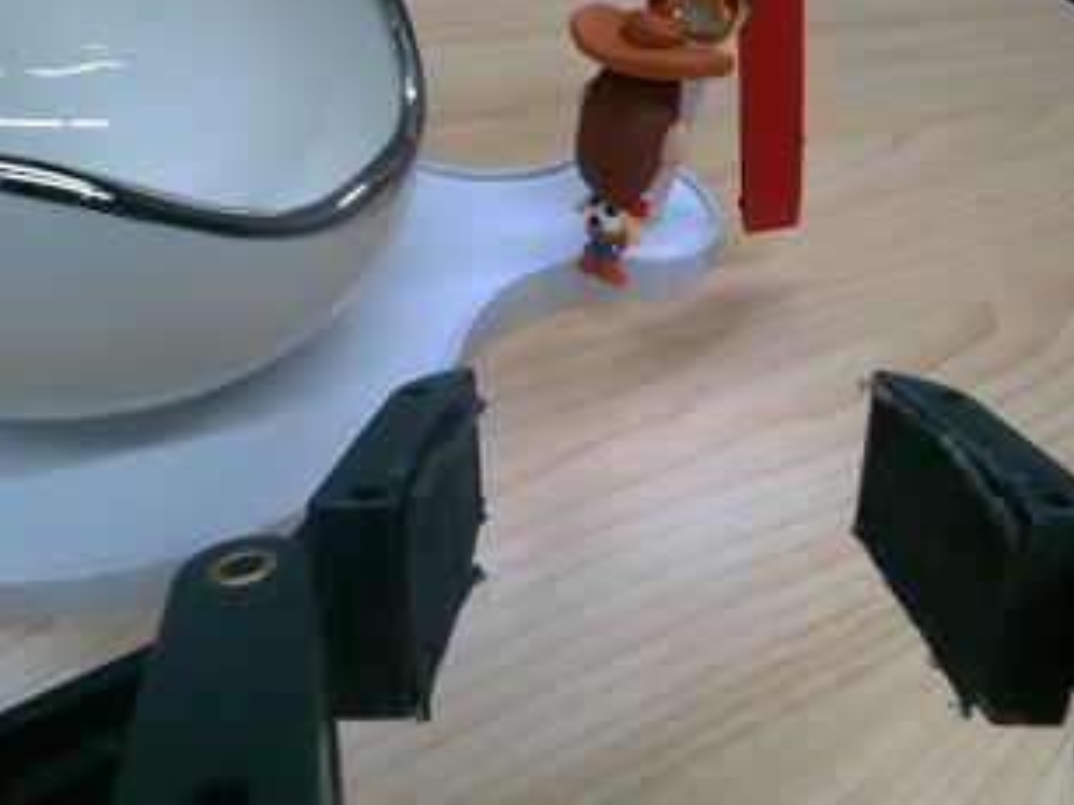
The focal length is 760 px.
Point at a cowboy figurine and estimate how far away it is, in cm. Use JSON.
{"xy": [631, 131], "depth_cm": 18.4}
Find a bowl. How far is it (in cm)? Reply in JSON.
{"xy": [141, 124], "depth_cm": 19.1}
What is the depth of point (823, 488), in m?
0.208
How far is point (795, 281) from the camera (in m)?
0.263
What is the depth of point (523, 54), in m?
0.325
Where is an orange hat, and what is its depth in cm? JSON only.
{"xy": [631, 40], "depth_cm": 17.7}
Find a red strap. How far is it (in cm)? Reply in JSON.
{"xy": [771, 36], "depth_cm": 19.4}
